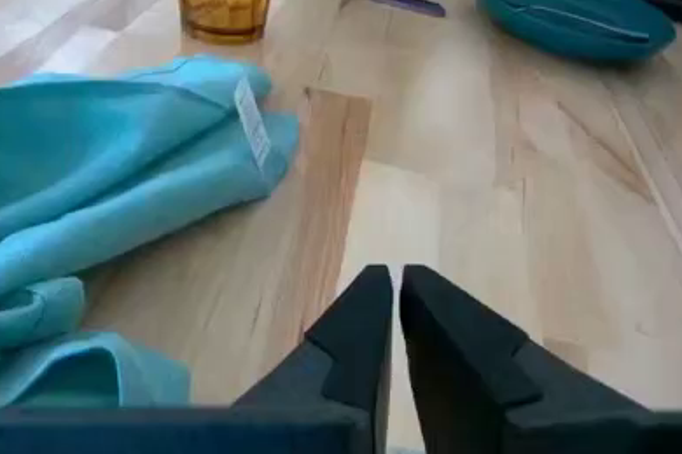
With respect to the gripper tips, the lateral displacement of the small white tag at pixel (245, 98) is 2.5 inches left.
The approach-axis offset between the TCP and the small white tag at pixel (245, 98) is 7.9 inches.
